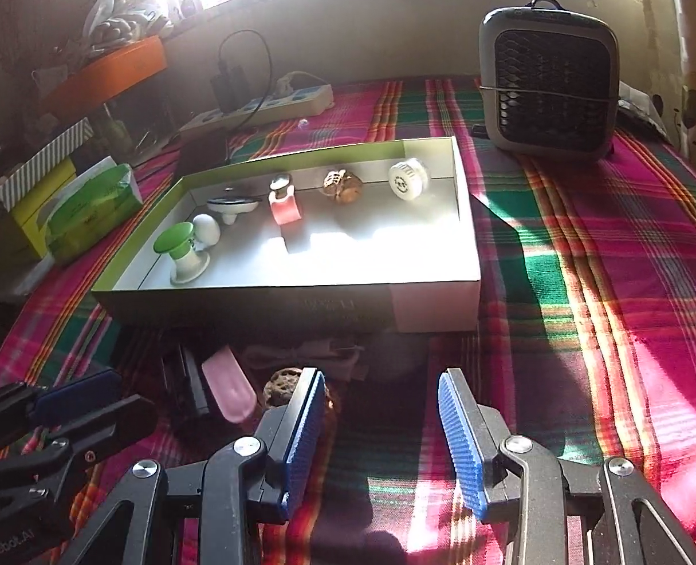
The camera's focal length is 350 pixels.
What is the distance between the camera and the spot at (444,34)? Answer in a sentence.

The distance from the camera to the spot at (444,34) is 45.0 centimeters.

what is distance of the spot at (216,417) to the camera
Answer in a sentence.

From the viewpoint of this photo, the spot at (216,417) is 14.3 centimeters away.

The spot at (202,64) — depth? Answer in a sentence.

Along the camera's viewing axis, the spot at (202,64) is 54.9 centimeters out.

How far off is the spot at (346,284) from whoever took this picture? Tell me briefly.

The depth of the spot at (346,284) is 14.9 centimeters.

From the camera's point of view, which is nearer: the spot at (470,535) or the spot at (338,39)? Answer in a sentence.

For the spot at (470,535) versus the spot at (338,39), closer to the camera is the spot at (470,535).

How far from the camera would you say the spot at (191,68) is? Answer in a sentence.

The spot at (191,68) appears at a camera distance of 55.6 centimeters.

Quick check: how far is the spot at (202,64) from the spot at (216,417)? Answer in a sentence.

The spot at (216,417) lies at a distance from the spot at (202,64) of about 67.0 centimeters.

